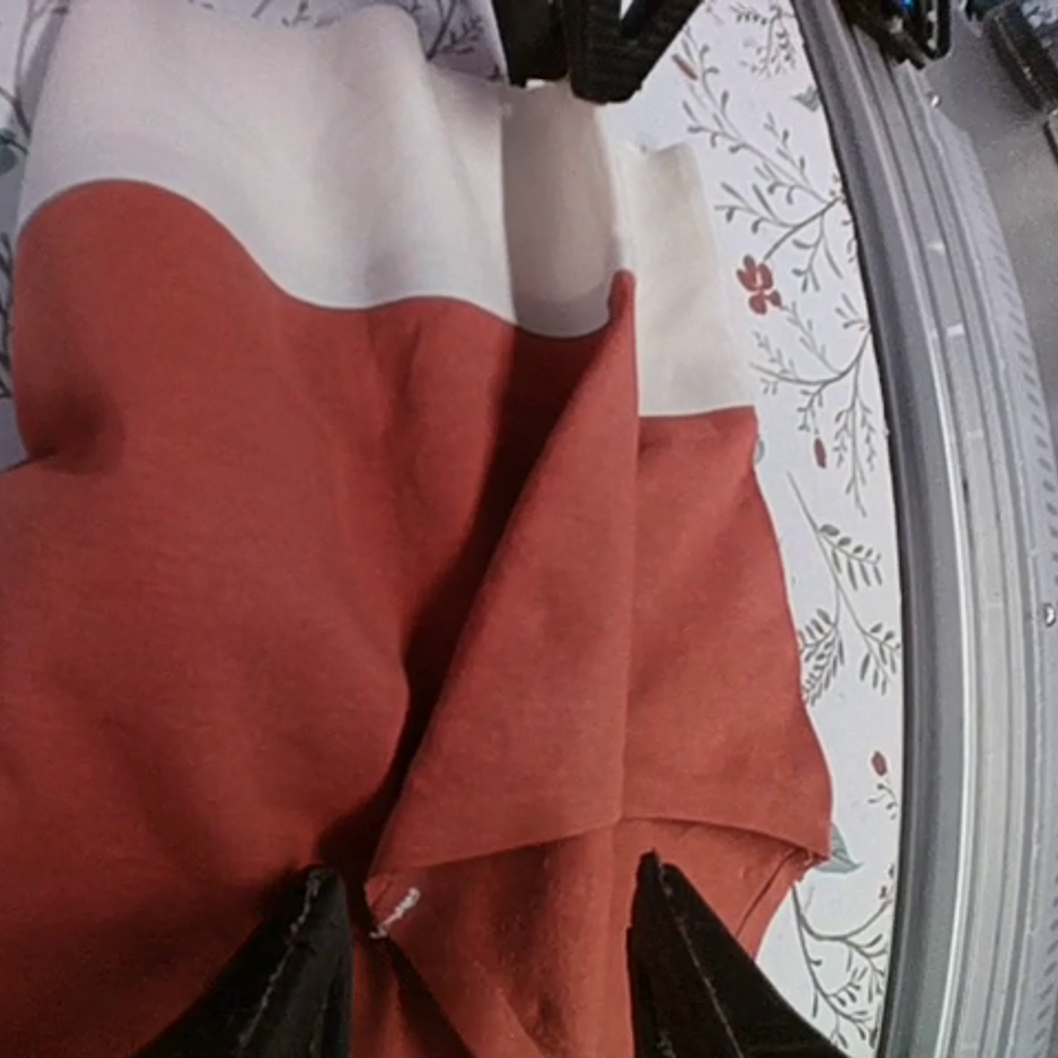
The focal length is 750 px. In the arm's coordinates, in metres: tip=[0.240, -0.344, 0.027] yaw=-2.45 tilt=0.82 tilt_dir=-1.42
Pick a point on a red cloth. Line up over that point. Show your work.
Red cloth: at (366, 594)
Going straight down, the gripper lands at: (466, 886)
Error right in the image: about -0.014 m
Error up in the image: about 0.043 m
Image right, in the arm's axes = (cos(yaw), sin(yaw)) = (cos(-2.45), sin(-2.45)) = (-0.770, -0.638)
Image up, in the arm's axes = (-sin(yaw), cos(yaw)) = (0.638, -0.770)
Move = error right * image right + error up * image up = -0.014 * (-0.770, -0.638) + 0.043 * (0.638, -0.770) = (0.038, -0.024) m
Target = tip + move = (0.240, -0.344) + (0.038, -0.024) = (0.278, -0.368) m
Distance to move = sqrt(0.038^2 + (-0.024)^2) = 0.045 m
Lined up before the move (within 0.02 m)? 0.045 >= 0.02, so no
